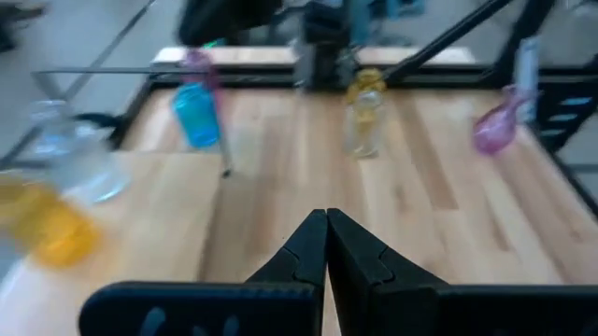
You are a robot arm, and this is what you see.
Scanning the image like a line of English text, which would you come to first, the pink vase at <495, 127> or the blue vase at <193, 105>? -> the blue vase
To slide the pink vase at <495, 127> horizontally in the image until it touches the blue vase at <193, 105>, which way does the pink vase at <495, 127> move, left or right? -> left
